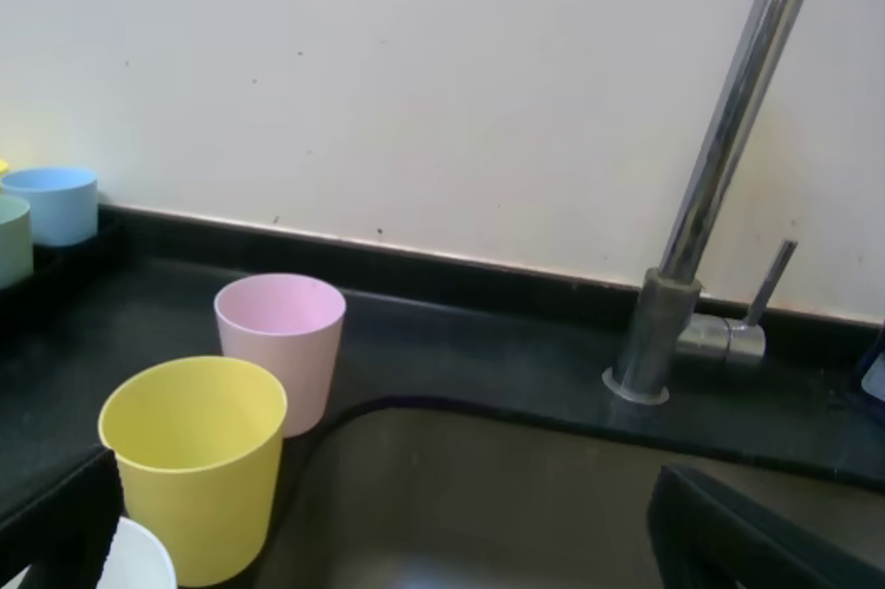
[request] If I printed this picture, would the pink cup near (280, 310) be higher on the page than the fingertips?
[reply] yes
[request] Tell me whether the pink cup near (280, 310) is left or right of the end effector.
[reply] left
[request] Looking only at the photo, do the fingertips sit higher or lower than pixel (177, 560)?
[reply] higher
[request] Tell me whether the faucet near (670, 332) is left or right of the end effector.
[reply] right
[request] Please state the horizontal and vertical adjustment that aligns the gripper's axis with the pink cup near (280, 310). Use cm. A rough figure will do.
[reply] 8 cm to the left, then 10 cm down
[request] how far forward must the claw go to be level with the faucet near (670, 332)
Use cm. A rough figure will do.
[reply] 25 cm
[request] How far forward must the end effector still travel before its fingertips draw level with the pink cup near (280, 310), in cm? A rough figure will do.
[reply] 23 cm
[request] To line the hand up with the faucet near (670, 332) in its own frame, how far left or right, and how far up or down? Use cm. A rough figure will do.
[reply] 19 cm to the right, then 13 cm down
